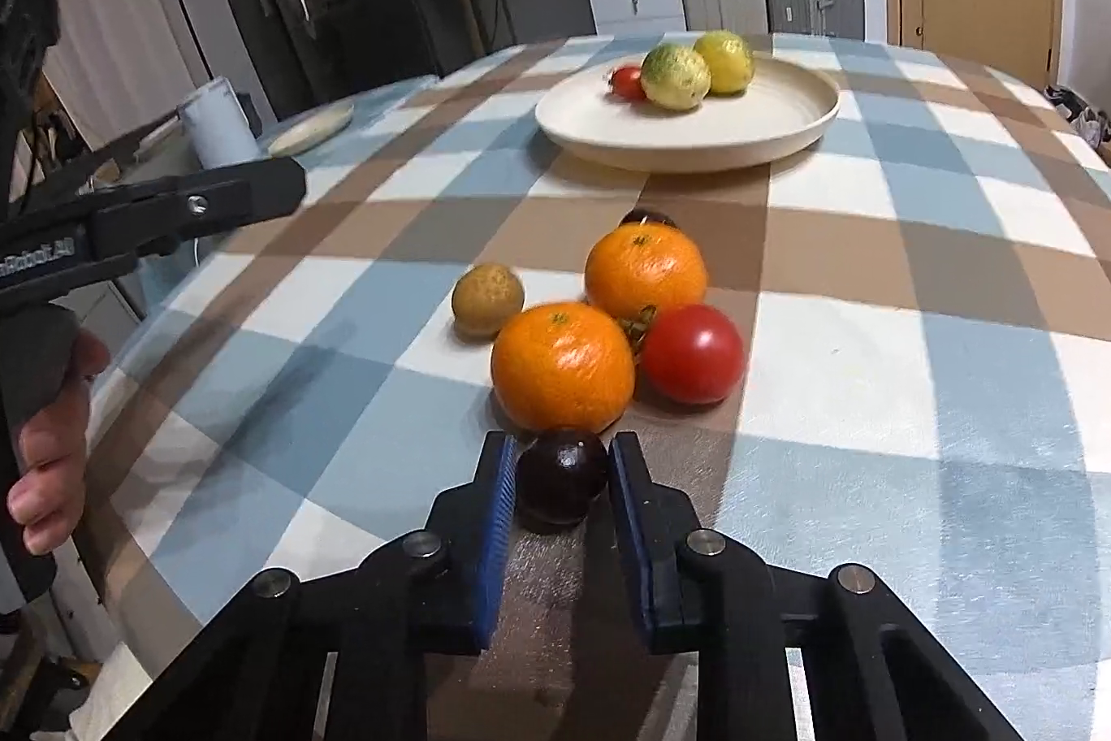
Prompt: Which way, right or left, should the robot turn its wrist to bring the yellow fruit at pixel (723, 49) to the middle of the picture?
Response: Right

Prompt: To hide the yellow fruit at pixel (723, 49), which half of the photo should you cover, the right or left?
Response: Right

Prompt: Looking from the bottom of the picture upward, is the yellow fruit at pixel (723, 49) seen earlier than the red tomato at pixel (691, 357)?
Response: No

